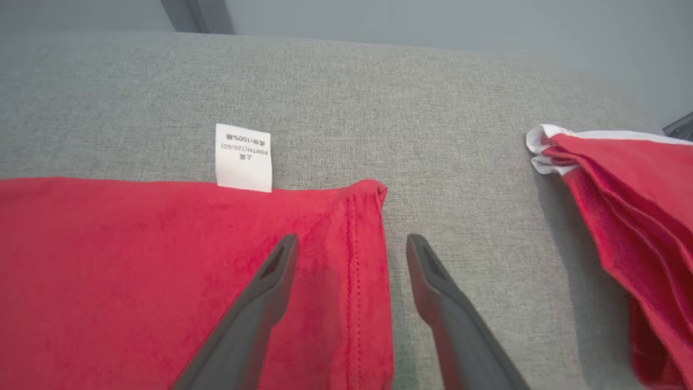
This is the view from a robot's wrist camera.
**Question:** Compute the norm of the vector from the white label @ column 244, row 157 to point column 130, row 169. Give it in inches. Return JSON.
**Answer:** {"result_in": 2.6}

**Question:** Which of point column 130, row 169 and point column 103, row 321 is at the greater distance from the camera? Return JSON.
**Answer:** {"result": "point column 130, row 169"}

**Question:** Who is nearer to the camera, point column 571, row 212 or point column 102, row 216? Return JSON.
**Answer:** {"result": "point column 102, row 216"}

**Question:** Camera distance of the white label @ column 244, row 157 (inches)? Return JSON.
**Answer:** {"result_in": 5.0}

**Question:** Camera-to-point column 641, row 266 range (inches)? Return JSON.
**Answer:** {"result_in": 4.4}

